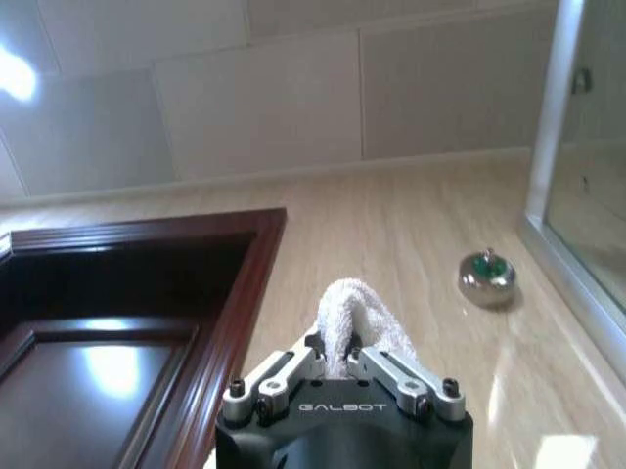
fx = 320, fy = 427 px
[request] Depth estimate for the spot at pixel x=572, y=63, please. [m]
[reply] 0.507 m
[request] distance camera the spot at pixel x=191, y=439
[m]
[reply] 0.402 m
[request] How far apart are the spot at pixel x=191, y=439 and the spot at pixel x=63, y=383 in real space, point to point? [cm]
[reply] 46.5 cm
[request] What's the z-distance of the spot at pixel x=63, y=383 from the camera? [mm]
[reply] 672 mm
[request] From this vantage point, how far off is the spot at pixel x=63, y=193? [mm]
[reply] 1136 mm
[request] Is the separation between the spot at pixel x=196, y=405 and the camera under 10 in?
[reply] no
